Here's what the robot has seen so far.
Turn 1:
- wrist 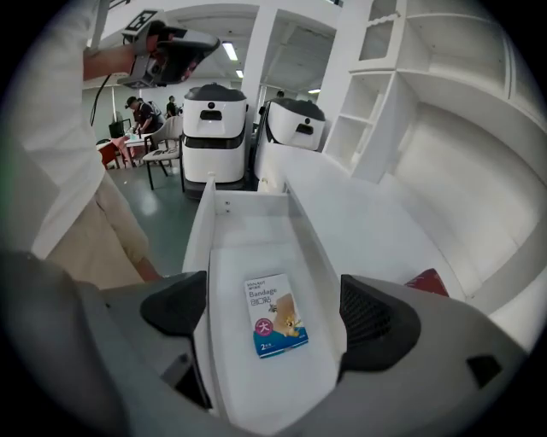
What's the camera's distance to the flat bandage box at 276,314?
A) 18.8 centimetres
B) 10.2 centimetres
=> A
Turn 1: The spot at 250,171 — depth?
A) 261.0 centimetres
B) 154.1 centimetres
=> B
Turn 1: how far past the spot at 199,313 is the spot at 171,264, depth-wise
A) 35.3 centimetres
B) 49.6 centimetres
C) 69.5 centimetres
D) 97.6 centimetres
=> C
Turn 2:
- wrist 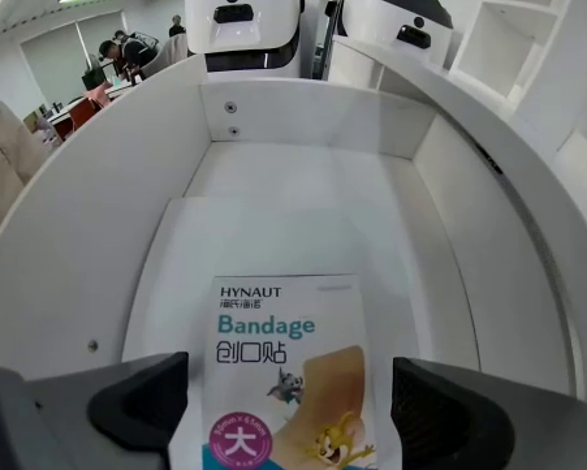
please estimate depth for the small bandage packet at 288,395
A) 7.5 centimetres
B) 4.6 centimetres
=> A
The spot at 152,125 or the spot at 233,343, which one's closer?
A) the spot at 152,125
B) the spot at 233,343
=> B
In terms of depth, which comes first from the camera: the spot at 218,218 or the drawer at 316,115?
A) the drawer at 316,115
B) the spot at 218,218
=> B
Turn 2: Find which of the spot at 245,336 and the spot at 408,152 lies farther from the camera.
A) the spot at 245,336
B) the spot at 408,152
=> B
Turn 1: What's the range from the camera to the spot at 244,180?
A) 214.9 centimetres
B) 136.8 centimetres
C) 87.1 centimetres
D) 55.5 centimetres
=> B
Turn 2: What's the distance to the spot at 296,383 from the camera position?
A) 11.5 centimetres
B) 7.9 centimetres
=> B
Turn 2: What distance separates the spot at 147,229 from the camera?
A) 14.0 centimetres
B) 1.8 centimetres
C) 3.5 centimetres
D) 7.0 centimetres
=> A
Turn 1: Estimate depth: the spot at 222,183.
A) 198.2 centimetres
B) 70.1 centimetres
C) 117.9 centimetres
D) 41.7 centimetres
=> C
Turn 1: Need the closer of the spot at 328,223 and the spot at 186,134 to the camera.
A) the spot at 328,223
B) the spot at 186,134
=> A
